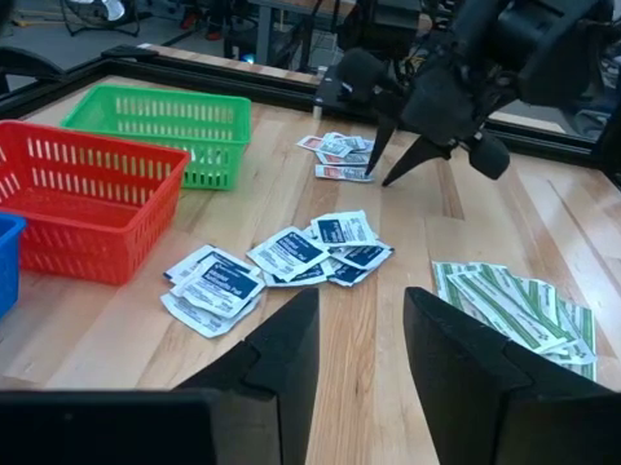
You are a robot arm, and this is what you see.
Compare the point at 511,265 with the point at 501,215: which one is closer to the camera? The point at 511,265 and the point at 501,215 differ in depth, and the closer of them is the point at 511,265.
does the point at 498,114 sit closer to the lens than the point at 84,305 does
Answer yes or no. no
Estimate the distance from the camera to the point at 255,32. The camera is separated from the point at 255,32 by 102.3 inches.
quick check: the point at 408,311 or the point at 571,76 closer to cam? Out of the point at 408,311 and the point at 571,76, closest to the camera is the point at 408,311.
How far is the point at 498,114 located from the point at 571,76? The Euclidean distance from the point at 498,114 to the point at 571,76 measures 15.4 inches.
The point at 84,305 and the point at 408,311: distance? Going straight from the point at 84,305 to the point at 408,311 covers 9.5 inches.
